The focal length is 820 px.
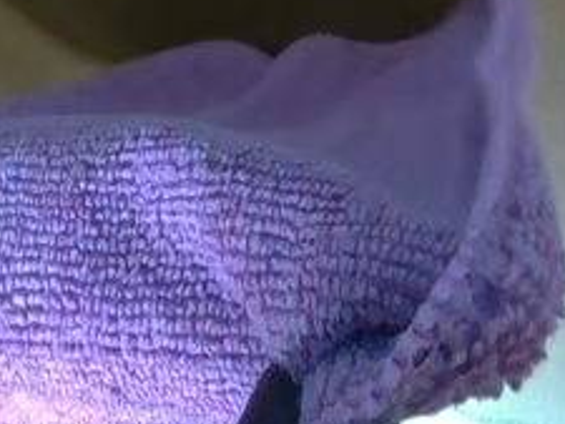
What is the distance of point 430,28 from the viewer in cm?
29.6

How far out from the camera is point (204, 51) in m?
0.33

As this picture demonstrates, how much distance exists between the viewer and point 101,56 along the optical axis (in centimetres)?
34.5

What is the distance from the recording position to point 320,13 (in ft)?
1.01

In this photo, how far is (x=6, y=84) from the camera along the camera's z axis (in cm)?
36.5

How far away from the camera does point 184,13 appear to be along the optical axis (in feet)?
1.07

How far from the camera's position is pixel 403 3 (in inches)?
11.69
